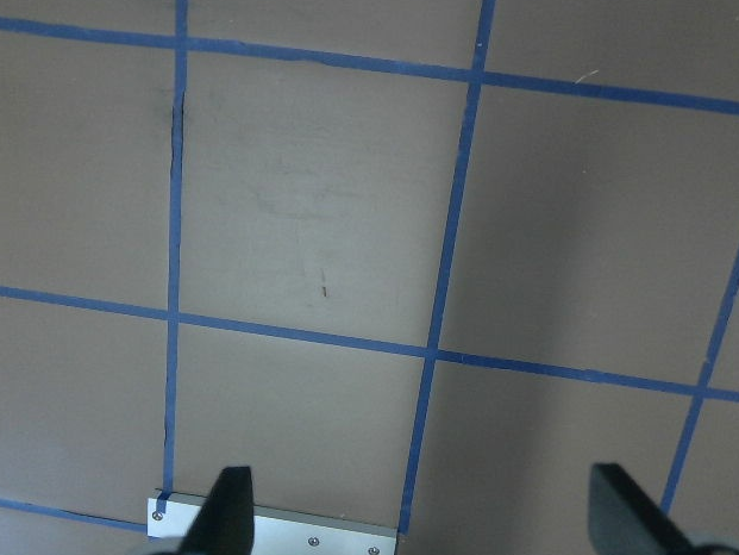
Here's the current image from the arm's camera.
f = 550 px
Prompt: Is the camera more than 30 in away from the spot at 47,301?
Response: No.

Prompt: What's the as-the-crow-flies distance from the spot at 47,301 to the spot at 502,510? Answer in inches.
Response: 18.8 in.

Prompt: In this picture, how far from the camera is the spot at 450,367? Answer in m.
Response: 0.498 m.

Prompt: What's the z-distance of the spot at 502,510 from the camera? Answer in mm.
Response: 531 mm.

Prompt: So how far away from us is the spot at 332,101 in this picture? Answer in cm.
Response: 44.9 cm.

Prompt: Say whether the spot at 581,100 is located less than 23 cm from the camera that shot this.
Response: No.

